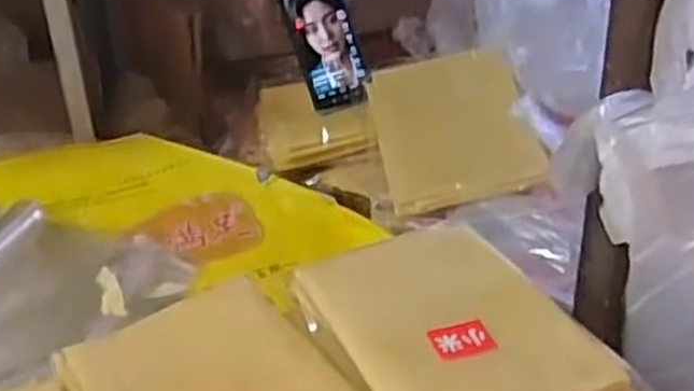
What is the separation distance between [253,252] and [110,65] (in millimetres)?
671

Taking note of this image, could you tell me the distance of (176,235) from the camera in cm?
83.1

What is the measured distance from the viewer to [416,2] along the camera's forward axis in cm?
108.9

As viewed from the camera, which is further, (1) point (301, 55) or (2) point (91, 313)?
(1) point (301, 55)

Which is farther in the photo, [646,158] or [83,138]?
[83,138]

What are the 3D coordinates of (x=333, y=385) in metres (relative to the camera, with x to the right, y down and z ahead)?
(-0.010, 0.124, 0.550)

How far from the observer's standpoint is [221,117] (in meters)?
1.074

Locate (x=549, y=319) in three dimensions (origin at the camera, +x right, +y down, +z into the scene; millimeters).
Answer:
(138, 85, 584)

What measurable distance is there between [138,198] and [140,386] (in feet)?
1.137

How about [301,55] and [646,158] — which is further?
[301,55]

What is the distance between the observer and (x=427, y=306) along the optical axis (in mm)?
599

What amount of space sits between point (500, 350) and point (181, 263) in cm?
35.2

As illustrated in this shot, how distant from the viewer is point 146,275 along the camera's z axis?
30.74 inches

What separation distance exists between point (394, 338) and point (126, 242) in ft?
1.139

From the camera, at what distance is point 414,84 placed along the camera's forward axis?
0.954 meters

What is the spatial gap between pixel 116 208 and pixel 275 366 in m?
0.357

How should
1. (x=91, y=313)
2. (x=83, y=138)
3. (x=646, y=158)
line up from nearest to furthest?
(x=646, y=158) < (x=91, y=313) < (x=83, y=138)

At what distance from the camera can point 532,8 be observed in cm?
84.0

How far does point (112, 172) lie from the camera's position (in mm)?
903

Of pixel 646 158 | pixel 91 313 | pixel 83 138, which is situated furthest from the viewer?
pixel 83 138

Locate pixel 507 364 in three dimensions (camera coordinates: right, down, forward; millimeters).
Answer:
(103, 109, 550)

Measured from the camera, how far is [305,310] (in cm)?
61.5

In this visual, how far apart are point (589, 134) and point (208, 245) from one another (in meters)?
0.415
